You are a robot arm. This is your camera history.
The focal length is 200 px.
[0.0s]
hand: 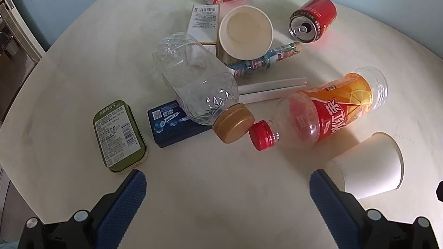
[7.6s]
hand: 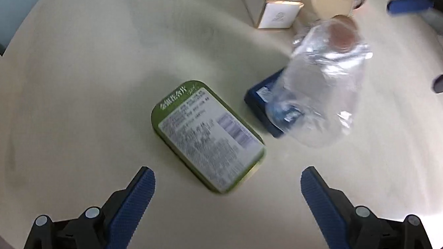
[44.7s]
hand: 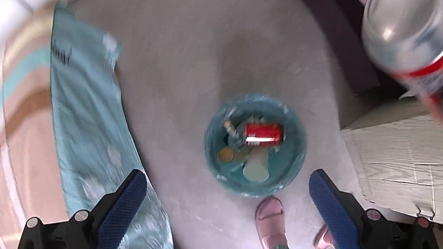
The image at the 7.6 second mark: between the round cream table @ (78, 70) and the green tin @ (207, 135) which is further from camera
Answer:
The round cream table is the more distant one.
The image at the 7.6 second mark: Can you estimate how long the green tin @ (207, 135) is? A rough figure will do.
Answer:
Estimated 94 mm.
